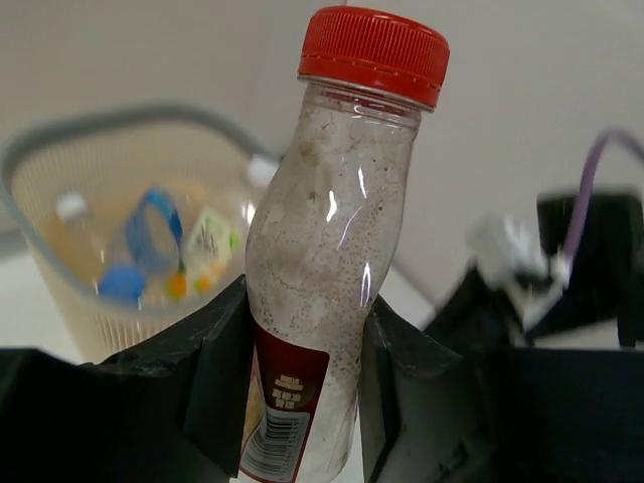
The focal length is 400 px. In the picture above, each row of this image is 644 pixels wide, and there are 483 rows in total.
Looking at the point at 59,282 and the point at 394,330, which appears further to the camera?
the point at 59,282

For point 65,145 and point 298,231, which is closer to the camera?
point 298,231

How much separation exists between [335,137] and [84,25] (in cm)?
53.2

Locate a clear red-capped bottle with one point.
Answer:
(322, 242)

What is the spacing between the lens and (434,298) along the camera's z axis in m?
0.82

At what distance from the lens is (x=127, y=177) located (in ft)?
1.57

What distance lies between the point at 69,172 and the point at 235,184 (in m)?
0.17

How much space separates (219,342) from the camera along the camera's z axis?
0.298 feet

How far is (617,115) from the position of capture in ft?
1.66

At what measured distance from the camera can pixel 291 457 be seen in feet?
0.42

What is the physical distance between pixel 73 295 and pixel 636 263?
42.1 centimetres

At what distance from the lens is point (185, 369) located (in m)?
0.07

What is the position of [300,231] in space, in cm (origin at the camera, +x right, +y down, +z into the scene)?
(-0.6, -0.4, 10.5)

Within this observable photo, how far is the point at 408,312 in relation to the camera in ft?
2.58

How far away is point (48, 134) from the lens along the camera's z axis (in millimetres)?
367

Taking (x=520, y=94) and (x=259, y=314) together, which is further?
(x=520, y=94)

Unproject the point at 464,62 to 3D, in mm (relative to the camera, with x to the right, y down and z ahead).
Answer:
(224, -288, 618)

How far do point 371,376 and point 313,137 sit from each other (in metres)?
0.06
